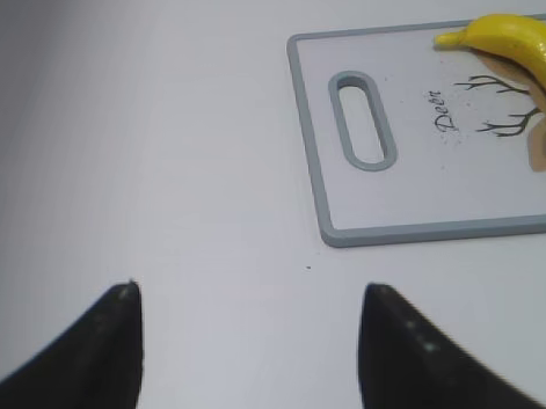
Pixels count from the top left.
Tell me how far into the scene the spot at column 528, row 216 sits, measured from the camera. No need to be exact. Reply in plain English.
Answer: About 40 cm.
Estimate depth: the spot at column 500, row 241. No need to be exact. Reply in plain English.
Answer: 40 cm.
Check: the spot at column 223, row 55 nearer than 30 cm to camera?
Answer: No.
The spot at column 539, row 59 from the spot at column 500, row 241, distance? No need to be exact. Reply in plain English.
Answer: My estimate is 17 cm.
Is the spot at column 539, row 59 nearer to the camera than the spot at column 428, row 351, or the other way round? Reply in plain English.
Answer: The spot at column 428, row 351, I think.
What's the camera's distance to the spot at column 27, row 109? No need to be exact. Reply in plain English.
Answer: Roughly 48 cm.
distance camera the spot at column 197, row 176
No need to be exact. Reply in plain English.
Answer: 43 cm, roughly.
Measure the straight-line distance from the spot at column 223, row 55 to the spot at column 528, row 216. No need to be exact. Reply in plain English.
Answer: Roughly 29 cm in a straight line.
